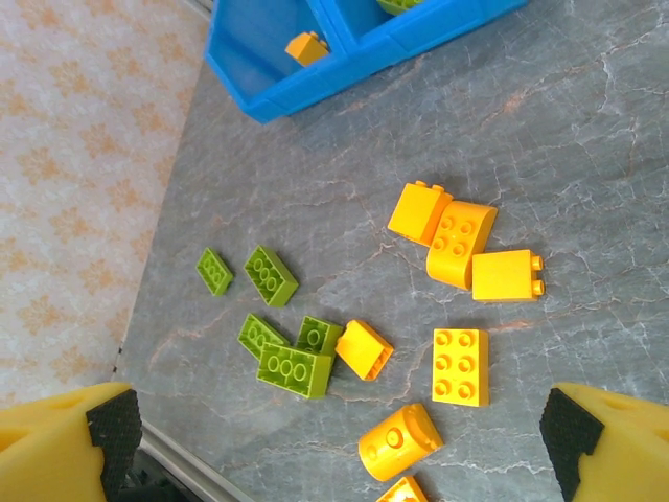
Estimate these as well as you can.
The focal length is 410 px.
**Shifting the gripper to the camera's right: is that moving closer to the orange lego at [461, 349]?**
Yes.

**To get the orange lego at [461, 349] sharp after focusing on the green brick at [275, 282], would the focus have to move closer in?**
Yes.

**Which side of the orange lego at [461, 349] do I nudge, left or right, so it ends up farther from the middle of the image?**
Left.

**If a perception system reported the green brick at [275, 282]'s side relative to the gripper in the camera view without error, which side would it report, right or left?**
Left.

